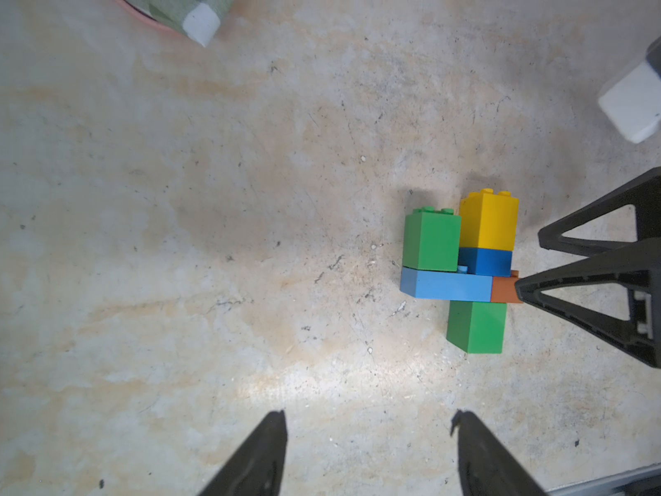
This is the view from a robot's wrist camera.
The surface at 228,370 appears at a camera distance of 8 inches.
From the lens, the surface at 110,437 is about 8 inches away.
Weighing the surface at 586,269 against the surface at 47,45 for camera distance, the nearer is the surface at 586,269.
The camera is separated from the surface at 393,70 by 8 inches.
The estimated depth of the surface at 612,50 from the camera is 10 inches.
